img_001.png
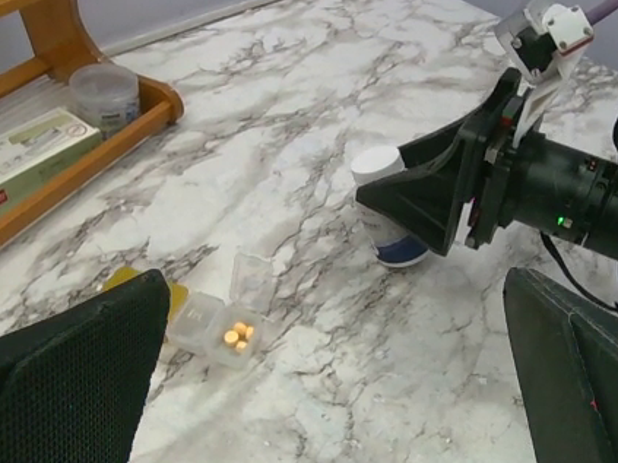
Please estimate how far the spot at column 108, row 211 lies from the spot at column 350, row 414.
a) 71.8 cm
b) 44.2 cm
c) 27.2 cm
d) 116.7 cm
c
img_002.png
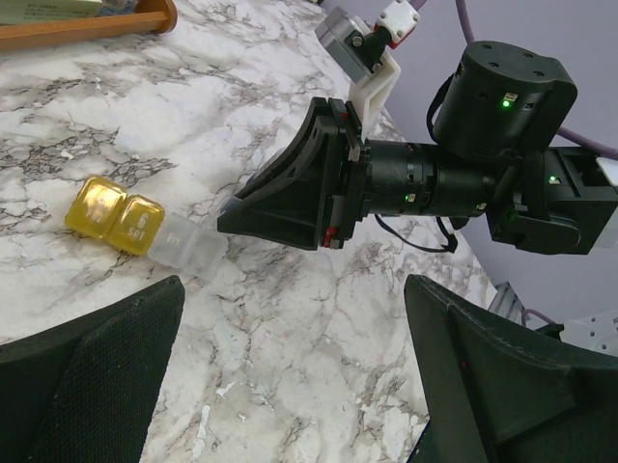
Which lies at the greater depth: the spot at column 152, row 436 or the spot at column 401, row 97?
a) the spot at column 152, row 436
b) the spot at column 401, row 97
b
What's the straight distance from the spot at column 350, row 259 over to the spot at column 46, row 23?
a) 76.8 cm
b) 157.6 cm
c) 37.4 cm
c
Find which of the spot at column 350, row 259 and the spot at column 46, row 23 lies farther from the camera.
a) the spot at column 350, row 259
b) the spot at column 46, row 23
a
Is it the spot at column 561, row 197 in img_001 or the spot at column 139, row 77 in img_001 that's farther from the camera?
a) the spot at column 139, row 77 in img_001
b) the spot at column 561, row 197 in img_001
a
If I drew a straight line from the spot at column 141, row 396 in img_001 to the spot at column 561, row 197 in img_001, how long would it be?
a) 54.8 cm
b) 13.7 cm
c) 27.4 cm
c
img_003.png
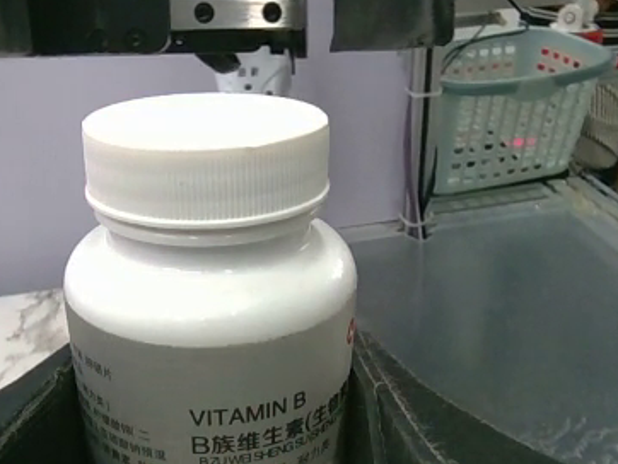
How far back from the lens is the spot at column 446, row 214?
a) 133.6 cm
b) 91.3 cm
b
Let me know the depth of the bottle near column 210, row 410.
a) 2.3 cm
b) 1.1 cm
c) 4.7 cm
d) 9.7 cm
d
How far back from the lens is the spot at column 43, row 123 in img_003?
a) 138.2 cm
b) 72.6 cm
b
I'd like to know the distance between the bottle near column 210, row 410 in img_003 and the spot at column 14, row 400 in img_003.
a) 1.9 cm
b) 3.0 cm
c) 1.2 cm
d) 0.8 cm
b
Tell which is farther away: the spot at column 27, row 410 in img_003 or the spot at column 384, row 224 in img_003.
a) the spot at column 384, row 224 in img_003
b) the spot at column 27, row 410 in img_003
a
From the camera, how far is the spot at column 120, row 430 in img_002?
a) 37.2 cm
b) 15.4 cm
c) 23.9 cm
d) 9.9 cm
d
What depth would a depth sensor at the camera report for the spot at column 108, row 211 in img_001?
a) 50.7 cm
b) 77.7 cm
a
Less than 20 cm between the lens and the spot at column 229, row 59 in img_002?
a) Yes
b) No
b
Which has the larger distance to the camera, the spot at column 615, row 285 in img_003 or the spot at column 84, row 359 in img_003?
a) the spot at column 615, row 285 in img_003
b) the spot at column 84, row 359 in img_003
a
